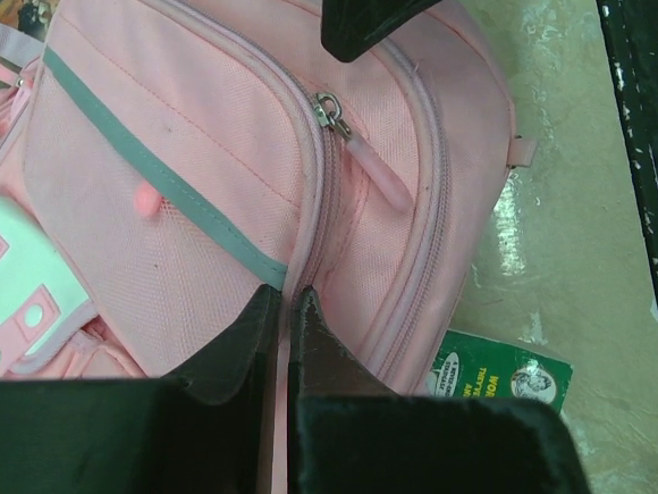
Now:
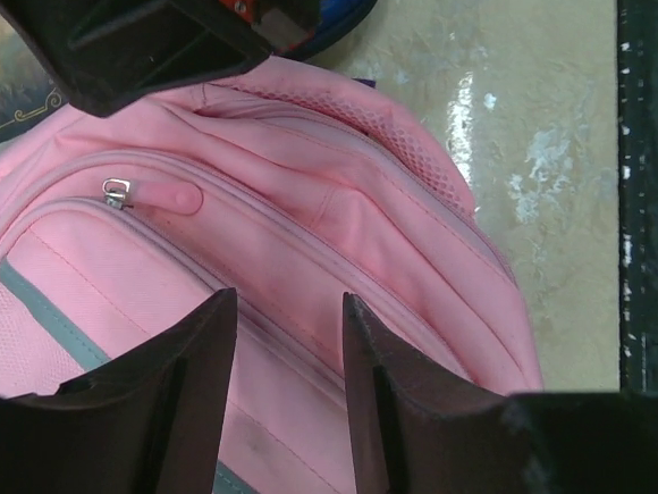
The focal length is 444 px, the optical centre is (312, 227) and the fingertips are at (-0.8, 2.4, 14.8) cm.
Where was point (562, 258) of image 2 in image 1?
[560, 95]
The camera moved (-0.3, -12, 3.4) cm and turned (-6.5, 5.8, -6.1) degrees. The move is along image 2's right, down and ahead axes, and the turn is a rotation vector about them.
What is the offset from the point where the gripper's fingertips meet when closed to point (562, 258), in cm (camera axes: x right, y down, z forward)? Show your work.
In image 1: (560, 95)
Lens distortion: small
Without the rotation = (560, 95) rotated by (6.5, -5.8, 6.1) degrees = (527, 71)
Shift in y = 71 − 258 = -187 px
Pixels from centre = 71 − 227 = -156 px
Depth = (focal length × move down − pixels from centre × move ahead) ÷ shift = (444 × (-12) − (-156) × 3.4) ÷ (-187) = (-5328 − (-530.4)) ÷ (-187) = -4797.6 ÷ (-187) = 25.7 cm
Right of the camera = (x − centre x) × depth ÷ focal length = (562 − 312) × 25.7 ÷ 444 = 14.5 cm
Down from the camera = (y − centre y) × depth ÷ focal length = (258 − 227) × 25.7 ÷ 444 = 1.8 cm
From the fingertips = (right, down, depth) − fingertips = (14.5, 1.8, 25.7) − (-0.8, 2.4, 14.8) = (15.3, -0.6, 10.9) cm
Between the fingers? no
